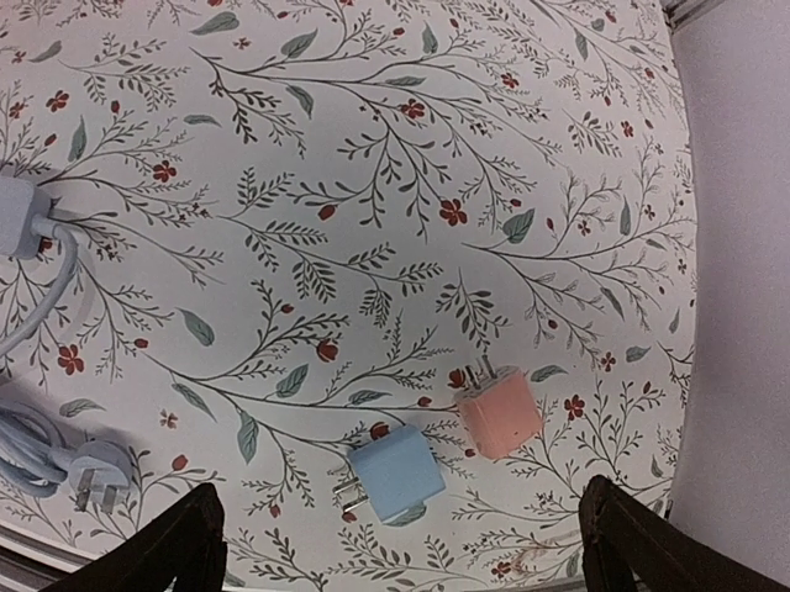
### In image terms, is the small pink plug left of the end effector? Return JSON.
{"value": false}

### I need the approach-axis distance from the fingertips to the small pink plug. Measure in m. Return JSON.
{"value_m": 0.119}

